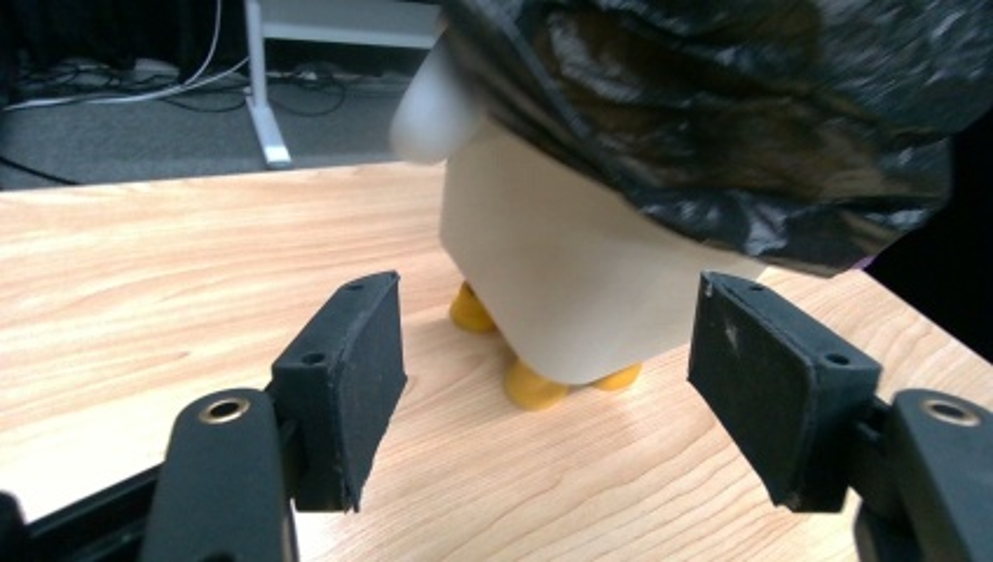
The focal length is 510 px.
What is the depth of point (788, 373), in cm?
7.3
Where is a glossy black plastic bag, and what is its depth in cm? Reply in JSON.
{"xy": [764, 113], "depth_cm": 12.9}
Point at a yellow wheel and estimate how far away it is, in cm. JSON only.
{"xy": [535, 392], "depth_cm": 31.1}
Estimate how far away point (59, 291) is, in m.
0.298
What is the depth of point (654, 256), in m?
0.199
